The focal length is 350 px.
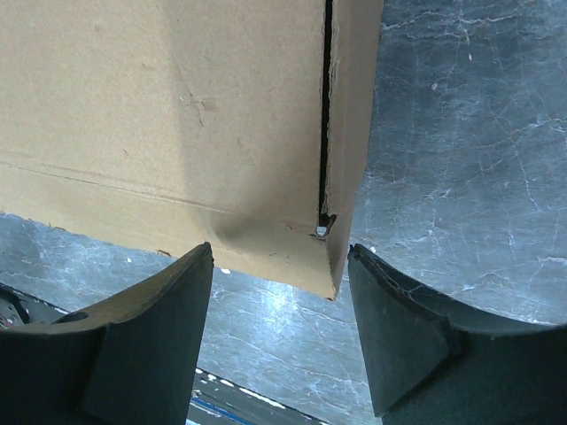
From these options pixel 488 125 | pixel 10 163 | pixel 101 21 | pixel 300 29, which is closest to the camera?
pixel 300 29

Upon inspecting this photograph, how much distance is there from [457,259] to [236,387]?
255 mm

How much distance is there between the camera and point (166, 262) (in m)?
0.276

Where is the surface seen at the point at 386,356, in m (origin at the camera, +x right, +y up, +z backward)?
(0.029, -0.040, -0.098)

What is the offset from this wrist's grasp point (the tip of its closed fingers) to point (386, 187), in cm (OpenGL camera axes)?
(5.4, 3.0, -2.5)

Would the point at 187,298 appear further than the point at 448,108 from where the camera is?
No

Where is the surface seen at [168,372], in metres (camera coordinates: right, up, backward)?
(-0.031, -0.043, -0.093)

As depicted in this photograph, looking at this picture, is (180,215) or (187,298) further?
(180,215)

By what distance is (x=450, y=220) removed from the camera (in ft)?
0.560

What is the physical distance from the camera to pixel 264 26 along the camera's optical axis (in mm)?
95

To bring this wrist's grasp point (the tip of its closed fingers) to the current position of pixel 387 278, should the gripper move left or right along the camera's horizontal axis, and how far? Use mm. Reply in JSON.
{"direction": "right", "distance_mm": 33}

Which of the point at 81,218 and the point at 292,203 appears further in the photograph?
the point at 81,218

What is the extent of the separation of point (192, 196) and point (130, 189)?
34mm

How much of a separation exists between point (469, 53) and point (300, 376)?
25.9 cm

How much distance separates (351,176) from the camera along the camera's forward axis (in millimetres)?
129

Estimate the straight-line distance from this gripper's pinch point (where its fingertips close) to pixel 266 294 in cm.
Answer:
10.9

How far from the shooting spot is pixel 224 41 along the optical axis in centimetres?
10.1

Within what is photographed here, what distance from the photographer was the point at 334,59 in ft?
0.304

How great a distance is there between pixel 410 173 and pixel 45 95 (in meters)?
0.163

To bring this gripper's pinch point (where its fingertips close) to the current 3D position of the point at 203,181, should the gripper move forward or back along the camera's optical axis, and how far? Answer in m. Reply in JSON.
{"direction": "back", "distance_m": 0.018}

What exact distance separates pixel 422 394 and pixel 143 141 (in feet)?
0.400

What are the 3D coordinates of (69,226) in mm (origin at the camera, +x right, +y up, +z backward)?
(-132, -8, -211)

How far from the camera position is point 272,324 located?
0.872ft

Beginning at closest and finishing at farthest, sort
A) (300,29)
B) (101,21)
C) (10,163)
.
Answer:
(300,29), (101,21), (10,163)

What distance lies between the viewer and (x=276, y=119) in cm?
10.7

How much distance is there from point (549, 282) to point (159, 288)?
18.1 centimetres

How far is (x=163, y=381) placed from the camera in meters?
0.089
